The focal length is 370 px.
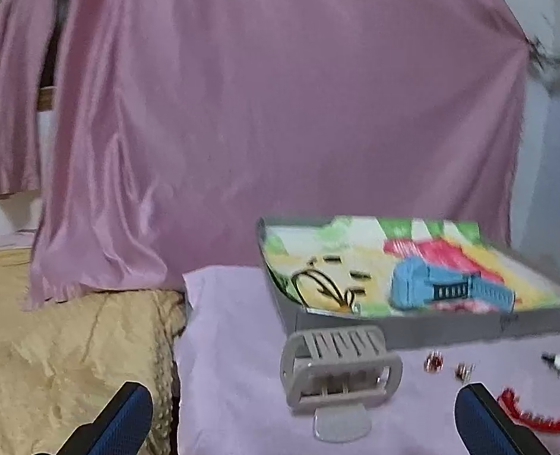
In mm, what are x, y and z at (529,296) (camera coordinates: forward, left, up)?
(361, -301, -74)

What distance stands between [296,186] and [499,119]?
785 millimetres

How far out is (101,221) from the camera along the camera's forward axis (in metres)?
0.834

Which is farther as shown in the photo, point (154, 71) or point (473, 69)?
point (473, 69)

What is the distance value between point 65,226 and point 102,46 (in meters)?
0.525

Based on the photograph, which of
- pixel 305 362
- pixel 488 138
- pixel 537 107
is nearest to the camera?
pixel 305 362

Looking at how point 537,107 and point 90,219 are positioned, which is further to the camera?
point 537,107

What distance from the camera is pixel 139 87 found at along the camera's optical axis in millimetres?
906

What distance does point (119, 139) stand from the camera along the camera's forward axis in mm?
893

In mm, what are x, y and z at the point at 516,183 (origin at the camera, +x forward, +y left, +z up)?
(1296, -981, 219)

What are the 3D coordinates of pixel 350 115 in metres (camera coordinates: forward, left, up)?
(1.069, -0.207, 0.347)

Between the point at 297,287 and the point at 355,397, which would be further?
the point at 297,287

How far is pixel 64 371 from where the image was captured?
1.749 feet

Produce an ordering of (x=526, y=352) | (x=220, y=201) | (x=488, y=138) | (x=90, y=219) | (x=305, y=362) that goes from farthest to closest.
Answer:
(x=488, y=138) > (x=220, y=201) > (x=90, y=219) > (x=526, y=352) > (x=305, y=362)

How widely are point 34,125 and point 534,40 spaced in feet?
6.200

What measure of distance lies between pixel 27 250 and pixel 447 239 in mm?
1350

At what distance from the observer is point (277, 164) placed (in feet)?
3.463

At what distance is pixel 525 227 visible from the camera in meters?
1.366

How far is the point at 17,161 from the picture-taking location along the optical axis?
1064 millimetres

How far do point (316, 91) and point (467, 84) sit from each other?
1.779 feet

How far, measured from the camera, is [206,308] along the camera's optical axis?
0.291m

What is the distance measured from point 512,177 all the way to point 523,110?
0.281 meters

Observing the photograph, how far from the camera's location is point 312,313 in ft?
0.748
